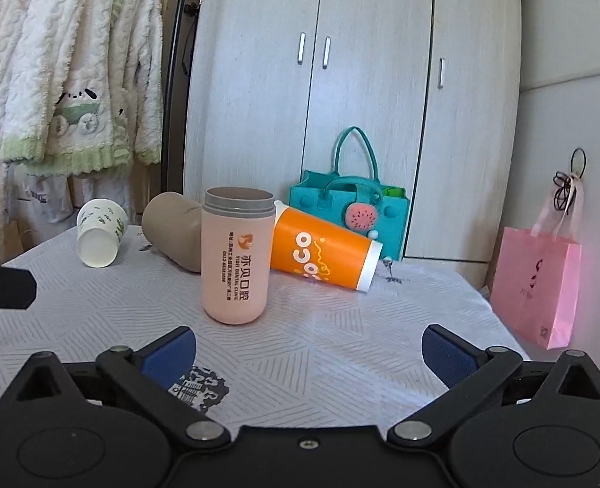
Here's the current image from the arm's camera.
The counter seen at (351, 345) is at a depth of 289 millimetres.
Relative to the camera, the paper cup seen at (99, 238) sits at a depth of 357 millimetres.
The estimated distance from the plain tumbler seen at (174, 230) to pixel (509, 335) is 387 millimetres.
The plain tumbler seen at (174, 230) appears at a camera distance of 373 millimetres.
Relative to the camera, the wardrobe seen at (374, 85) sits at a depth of 927 millimetres.
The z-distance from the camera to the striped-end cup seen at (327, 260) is 377 millimetres.
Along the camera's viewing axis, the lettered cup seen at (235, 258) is 270 millimetres out.
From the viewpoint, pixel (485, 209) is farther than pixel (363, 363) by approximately 787 millimetres.
